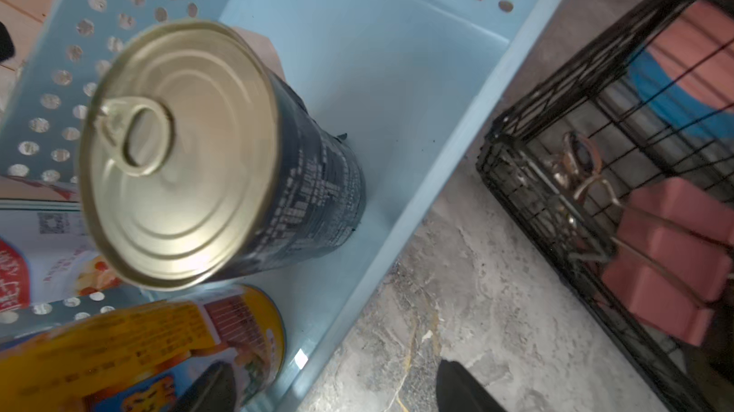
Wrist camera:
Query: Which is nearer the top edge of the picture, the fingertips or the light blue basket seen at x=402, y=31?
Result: The light blue basket seen at x=402, y=31 is nearer the top of the picture than the fingertips.
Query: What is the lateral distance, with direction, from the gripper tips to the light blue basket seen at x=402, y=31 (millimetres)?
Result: Approximately 37 millimetres to the right.
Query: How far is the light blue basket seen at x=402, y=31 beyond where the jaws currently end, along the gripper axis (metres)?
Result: Approximately 0.142 metres.
